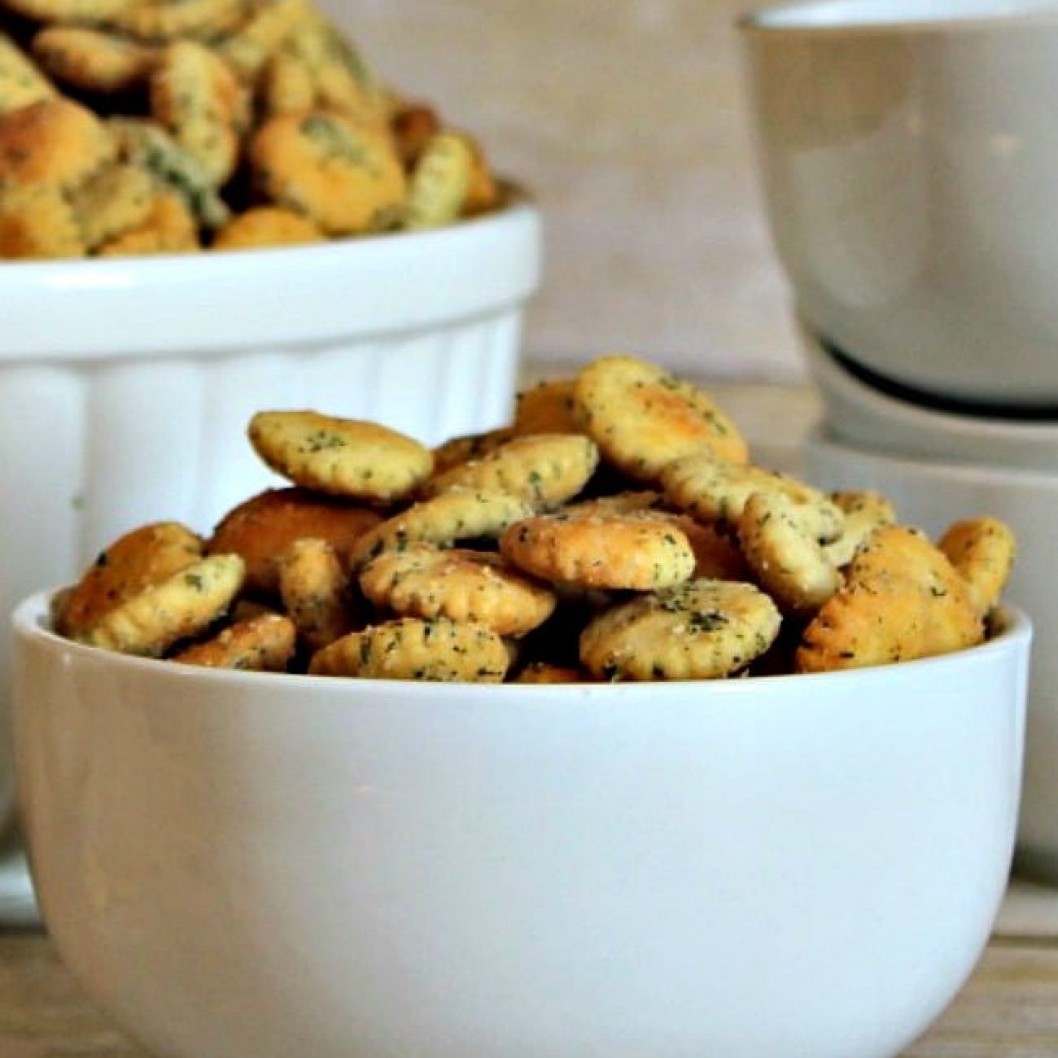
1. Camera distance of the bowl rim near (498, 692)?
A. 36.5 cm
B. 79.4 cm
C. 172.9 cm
A. 36.5 cm
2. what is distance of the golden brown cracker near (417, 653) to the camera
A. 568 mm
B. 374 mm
B. 374 mm
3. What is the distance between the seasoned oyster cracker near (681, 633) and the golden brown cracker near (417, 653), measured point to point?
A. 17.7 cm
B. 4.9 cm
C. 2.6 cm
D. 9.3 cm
C. 2.6 cm
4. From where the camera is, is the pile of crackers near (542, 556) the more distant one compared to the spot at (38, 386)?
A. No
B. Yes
A. No
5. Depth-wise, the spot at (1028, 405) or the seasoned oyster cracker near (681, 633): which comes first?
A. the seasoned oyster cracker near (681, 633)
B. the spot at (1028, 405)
A. the seasoned oyster cracker near (681, 633)
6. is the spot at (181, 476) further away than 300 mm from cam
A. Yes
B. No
A. Yes
